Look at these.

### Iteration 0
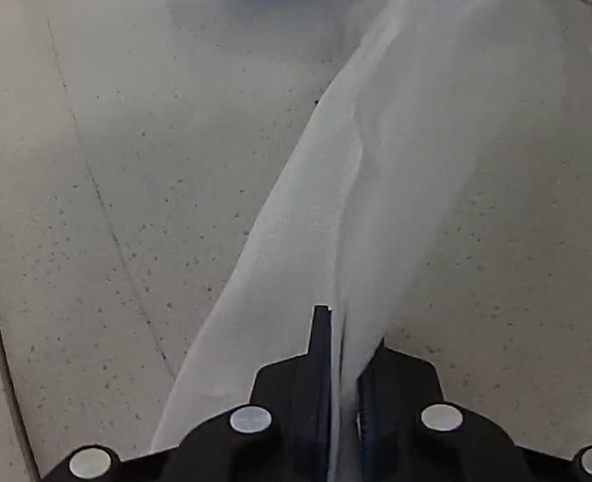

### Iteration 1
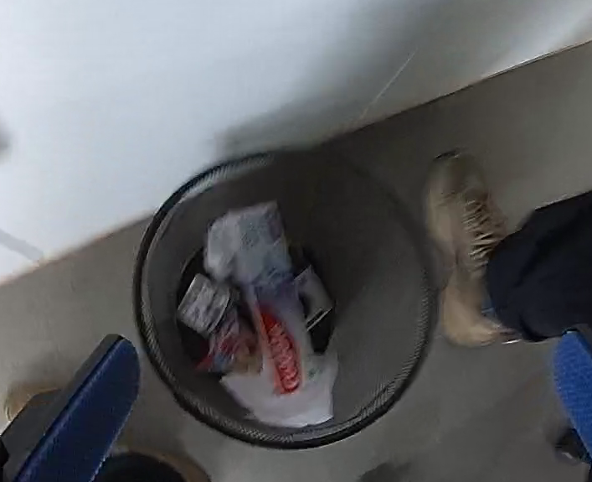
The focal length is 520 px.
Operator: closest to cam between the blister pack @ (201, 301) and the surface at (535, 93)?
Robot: The blister pack @ (201, 301) is closer to the camera.
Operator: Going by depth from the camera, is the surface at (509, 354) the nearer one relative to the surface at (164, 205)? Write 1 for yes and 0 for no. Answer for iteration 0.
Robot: 1
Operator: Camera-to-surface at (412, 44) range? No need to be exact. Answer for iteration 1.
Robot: I'd say 47 cm.
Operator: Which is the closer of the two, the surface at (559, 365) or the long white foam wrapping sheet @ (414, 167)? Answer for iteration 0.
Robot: Closer: the surface at (559, 365)
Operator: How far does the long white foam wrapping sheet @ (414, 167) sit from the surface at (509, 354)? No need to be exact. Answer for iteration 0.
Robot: 8 cm or so.
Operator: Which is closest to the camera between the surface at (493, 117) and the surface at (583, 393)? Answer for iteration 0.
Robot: The surface at (583, 393) is in front.
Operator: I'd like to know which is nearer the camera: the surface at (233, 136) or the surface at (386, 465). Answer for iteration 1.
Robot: The surface at (233, 136), it seems.
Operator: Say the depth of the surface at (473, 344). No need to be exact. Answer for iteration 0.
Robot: Somewhere near 14 cm.
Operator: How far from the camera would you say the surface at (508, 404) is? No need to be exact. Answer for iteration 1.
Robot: Close to 74 cm.
